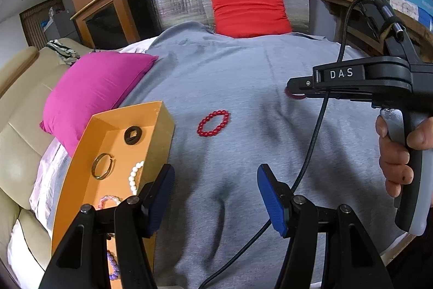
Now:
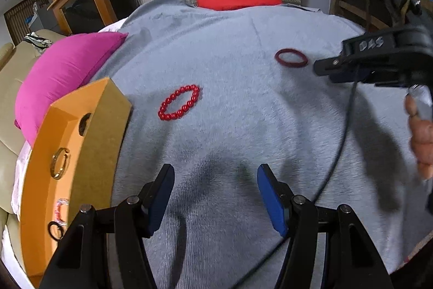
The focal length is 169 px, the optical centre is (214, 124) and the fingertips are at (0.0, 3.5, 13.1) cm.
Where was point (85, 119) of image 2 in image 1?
[130, 130]
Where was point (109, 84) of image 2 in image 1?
[162, 106]
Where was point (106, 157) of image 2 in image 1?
[160, 162]
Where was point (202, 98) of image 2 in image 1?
[231, 121]
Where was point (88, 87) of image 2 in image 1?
[140, 105]
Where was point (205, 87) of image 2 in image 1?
[233, 112]
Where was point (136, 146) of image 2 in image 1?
[182, 155]
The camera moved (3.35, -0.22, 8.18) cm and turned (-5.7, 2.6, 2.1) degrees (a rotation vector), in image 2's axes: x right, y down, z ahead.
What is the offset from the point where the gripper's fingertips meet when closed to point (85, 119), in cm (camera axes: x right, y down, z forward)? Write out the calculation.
Match in image 1: (130, 130)
Lens distortion: too large to triangulate
Depth by eye ≈ 23.1 cm
Right of the camera ≈ -22.3 cm
Down from the camera ≈ -0.9 cm
From the fingertips = (right, down, depth) - fingertips = (-22.3, -0.9, 23.1) - (0.0, 3.5, 13.1) = (-22.3, -4.4, 10.0) cm
Would closing now pinch that exact spot? no
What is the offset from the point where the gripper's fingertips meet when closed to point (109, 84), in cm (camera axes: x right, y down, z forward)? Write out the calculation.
Match in image 1: (162, 106)
Lens distortion: too large to triangulate
Depth by eye ≈ 18.1 cm
Right of the camera ≈ -13.5 cm
Down from the camera ≈ -5.1 cm
From the fingertips = (right, down, depth) - fingertips = (-13.5, -5.1, 18.1) - (0.0, 3.5, 13.1) = (-13.5, -8.6, 5.0) cm
Would closing now pinch that exact spot? no
